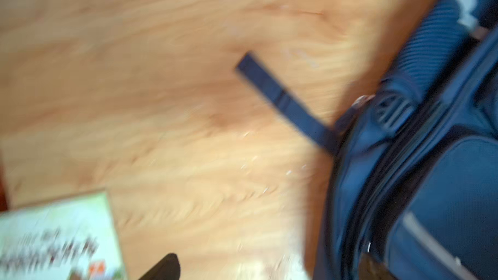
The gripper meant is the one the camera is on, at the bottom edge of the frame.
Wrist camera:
Range to the bag at column 420, row 261? Give it in centimetres. Tell me briefly.

It's 15.7 centimeters away.

What's the left-right separation from the fingertips to the bag at column 420, row 261? Give it in centimetres. Tell me briefly.

My estimate is 13.2 centimeters right.

What's the distance from the claw tips to the book at column 63, row 272? Give it in centimetres. Tell me briefly.

30.9 centimeters.

